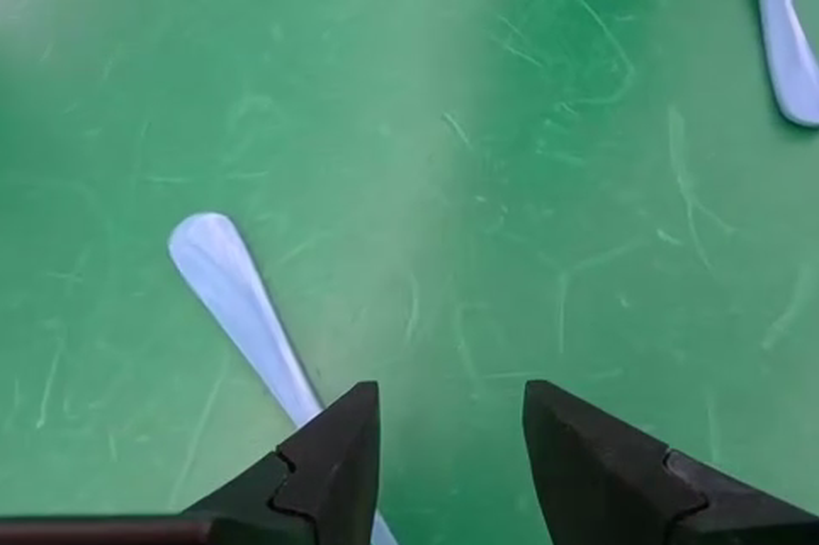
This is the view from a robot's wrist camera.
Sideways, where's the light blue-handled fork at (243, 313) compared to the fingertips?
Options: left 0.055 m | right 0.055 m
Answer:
left 0.055 m
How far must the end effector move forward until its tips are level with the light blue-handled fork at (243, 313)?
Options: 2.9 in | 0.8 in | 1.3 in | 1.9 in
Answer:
1.9 in
